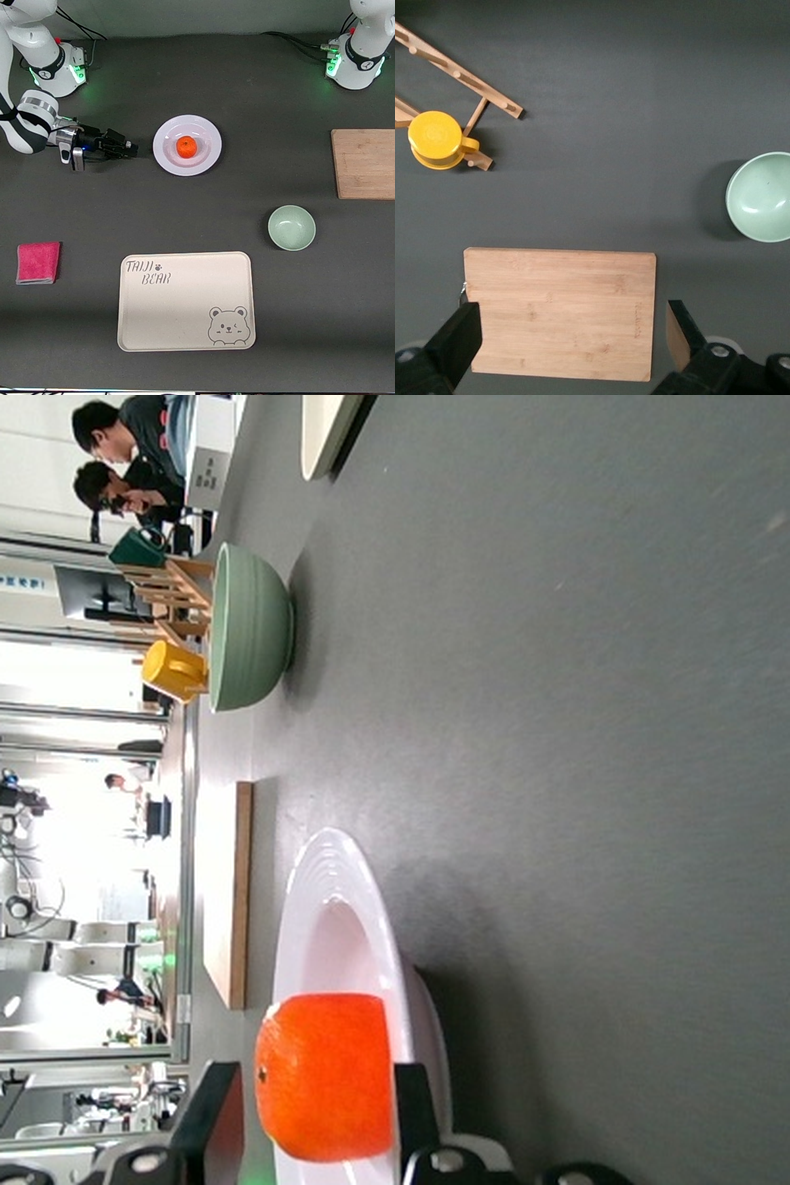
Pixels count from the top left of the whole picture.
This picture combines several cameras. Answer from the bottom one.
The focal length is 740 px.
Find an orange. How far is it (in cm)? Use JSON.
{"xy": [323, 1075], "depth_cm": 26.8}
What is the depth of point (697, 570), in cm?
15.6
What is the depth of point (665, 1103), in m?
0.159
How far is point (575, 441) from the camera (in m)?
0.203
